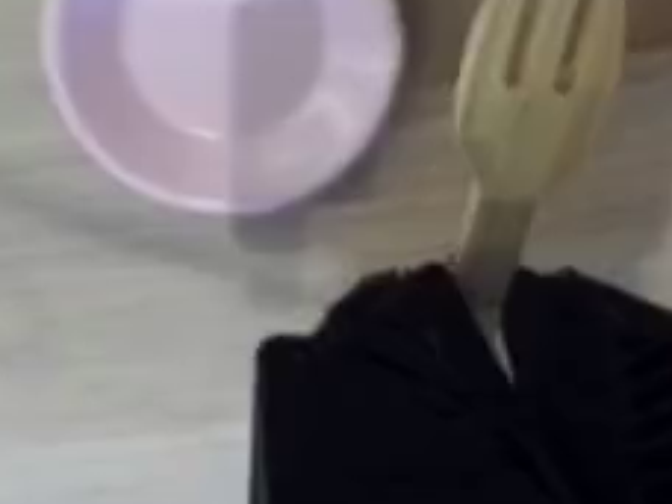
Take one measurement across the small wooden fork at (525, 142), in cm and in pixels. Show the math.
Actual size ≈ 2.3 cm
Endpoints: (455, 112), (572, 162)
Size in the image = √((572 - 455)² + (162 - 112)²) = 127 px
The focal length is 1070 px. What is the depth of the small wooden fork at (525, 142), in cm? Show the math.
Depth = focal length × actual size / size in the image = 1070 × 2.3 / 127 = 19.4 cm
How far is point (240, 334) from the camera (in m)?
0.29
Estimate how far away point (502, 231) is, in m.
0.20
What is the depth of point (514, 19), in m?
0.19
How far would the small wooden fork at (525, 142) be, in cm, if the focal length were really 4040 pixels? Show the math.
Depth = focal length × actual size / size in the image = 4040 × 2.3 / 127 = 73.2 cm
